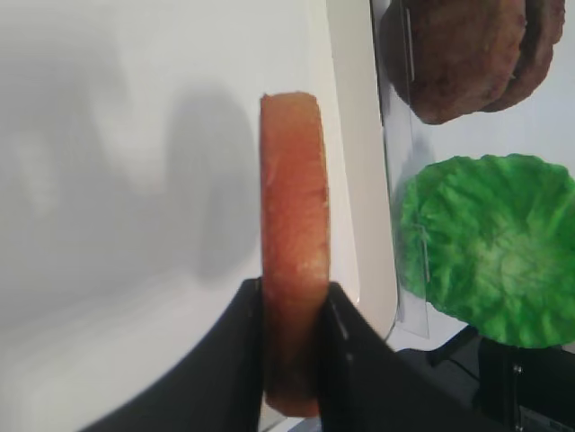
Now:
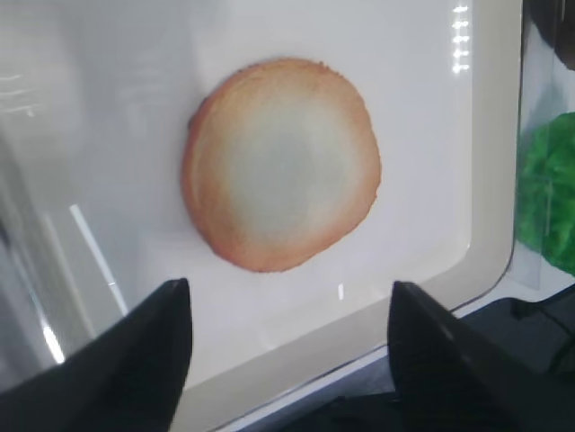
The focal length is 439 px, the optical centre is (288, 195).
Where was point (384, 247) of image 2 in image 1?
hidden
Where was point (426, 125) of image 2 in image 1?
hidden
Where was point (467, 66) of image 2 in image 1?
[334, 122]
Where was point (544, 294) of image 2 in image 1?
[436, 343]
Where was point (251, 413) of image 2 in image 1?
out of view
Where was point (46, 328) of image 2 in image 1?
out of view
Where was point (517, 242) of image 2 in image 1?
[405, 291]
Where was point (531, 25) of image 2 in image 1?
[387, 86]
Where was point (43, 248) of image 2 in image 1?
out of view
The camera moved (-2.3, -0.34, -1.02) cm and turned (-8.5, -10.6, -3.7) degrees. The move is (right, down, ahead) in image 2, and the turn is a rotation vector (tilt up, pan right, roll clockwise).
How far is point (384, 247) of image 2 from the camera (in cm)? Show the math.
Same point in image 1: hidden, so can't triangulate
Estimated depth ≈ 25.4 cm
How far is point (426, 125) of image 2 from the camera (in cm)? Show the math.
Same point in image 1: hidden, so can't triangulate
Estimated depth ≈ 24.2 cm
